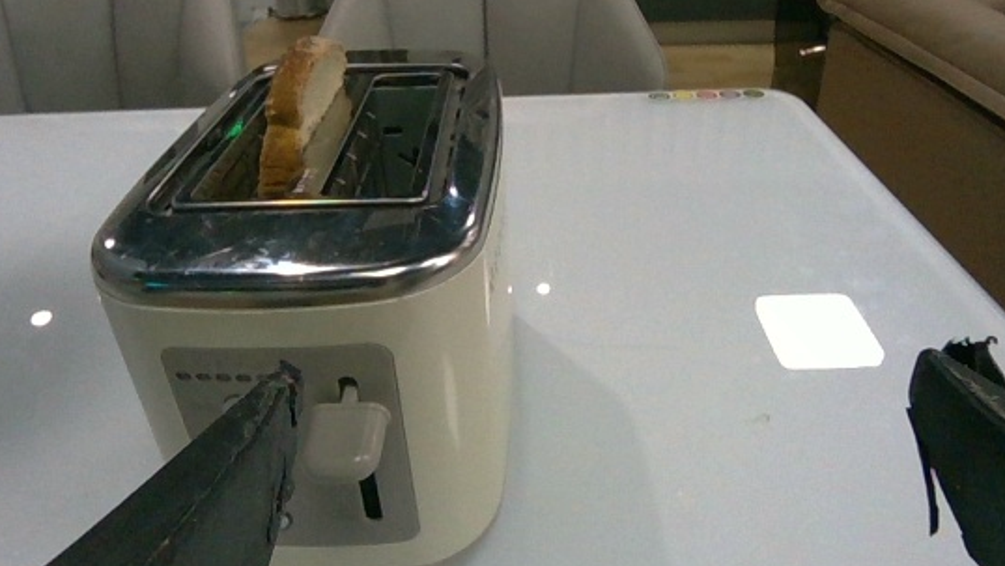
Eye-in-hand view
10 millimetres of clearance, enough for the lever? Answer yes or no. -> No
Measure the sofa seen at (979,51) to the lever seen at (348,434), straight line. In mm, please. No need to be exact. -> distance from the sofa to the lever is roughly 1295 millimetres
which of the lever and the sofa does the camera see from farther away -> Between the lever and the sofa, the more distant from the lens is the sofa.
